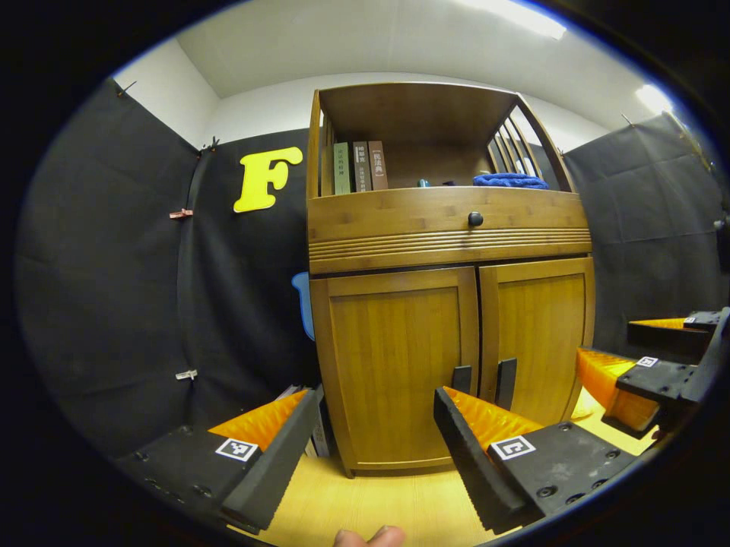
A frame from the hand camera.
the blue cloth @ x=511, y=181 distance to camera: 450 millimeters
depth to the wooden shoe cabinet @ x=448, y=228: 381 millimeters
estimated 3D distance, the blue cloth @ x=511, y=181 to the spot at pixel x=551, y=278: 268 millimeters
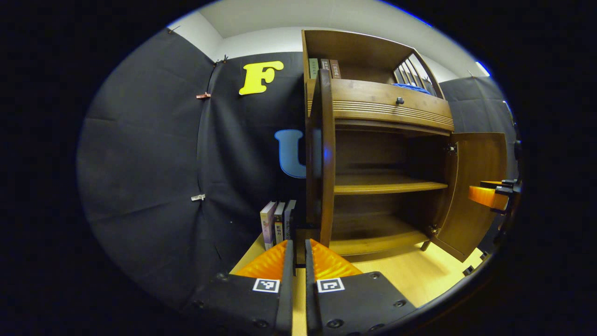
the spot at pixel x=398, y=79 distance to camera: 618 millimeters
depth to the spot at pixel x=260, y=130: 829 millimeters
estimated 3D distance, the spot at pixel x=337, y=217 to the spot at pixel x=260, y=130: 719 millimeters
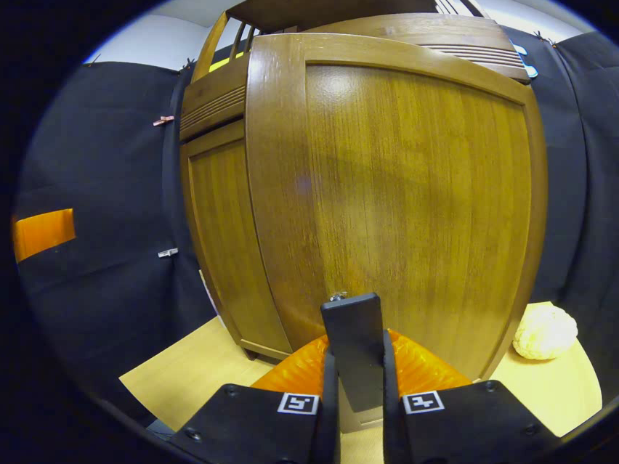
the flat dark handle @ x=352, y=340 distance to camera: 110 millimeters
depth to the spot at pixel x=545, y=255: 470 millimeters
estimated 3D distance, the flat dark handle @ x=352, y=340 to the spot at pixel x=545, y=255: 836 millimeters
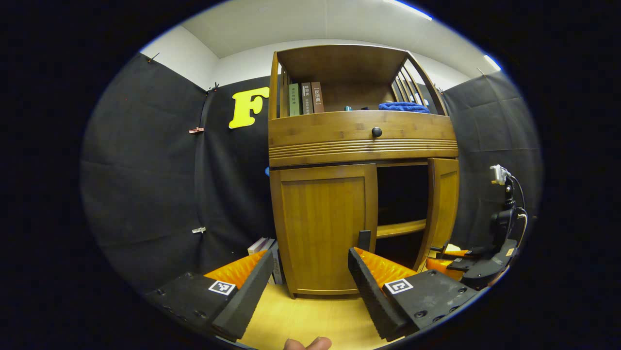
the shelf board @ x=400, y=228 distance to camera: 392 millimeters
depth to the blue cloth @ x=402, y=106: 410 millimeters
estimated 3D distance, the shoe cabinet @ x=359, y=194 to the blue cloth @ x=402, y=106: 380 millimeters
